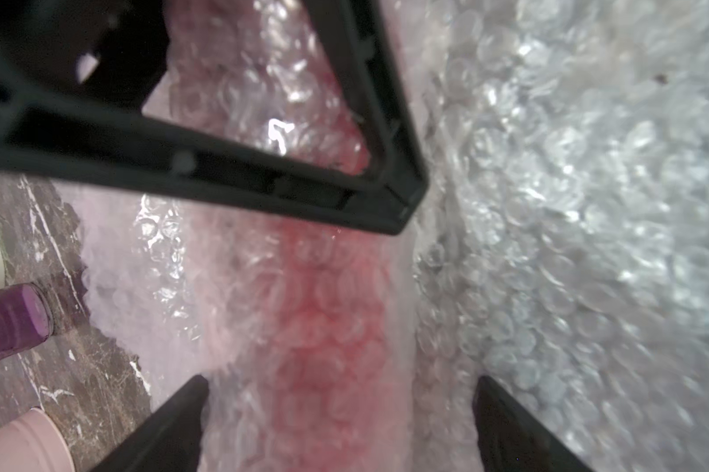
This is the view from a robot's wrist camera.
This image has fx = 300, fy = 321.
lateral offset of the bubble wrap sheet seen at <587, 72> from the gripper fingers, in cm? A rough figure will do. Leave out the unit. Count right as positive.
+7
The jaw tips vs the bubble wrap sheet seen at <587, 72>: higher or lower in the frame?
lower
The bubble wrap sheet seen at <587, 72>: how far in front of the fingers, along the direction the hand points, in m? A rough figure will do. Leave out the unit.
0.03
